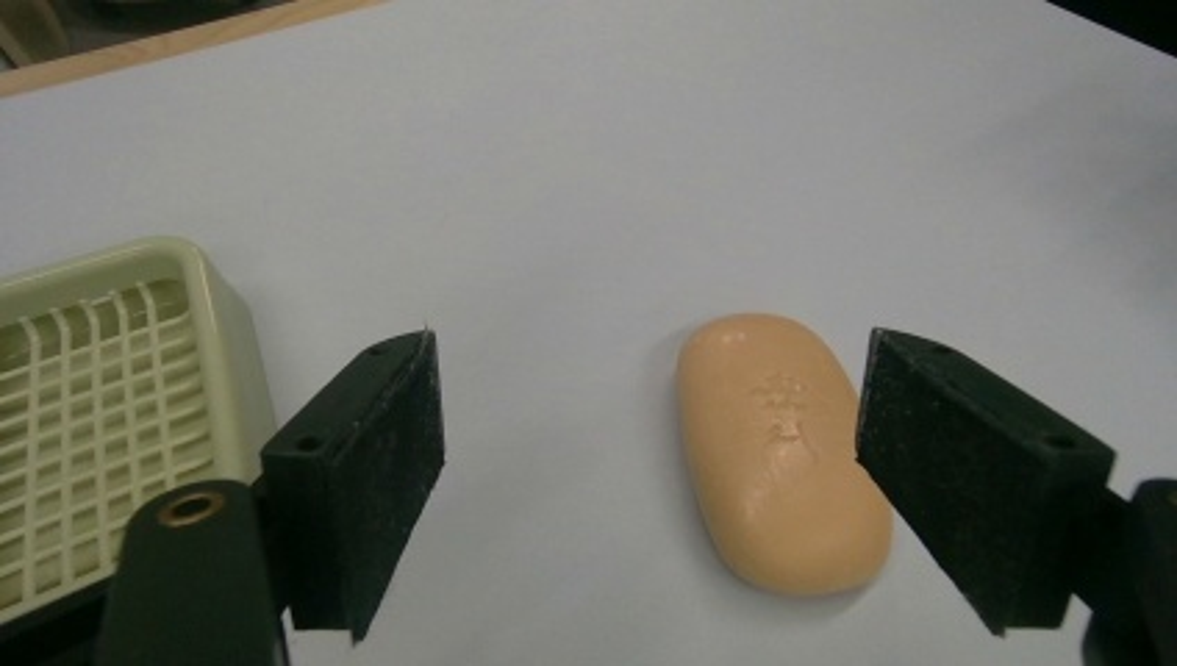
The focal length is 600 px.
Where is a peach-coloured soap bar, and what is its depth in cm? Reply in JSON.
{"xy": [795, 506], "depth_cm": 16.4}
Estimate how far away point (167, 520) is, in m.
0.062
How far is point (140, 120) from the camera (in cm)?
29.6
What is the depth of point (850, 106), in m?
0.314
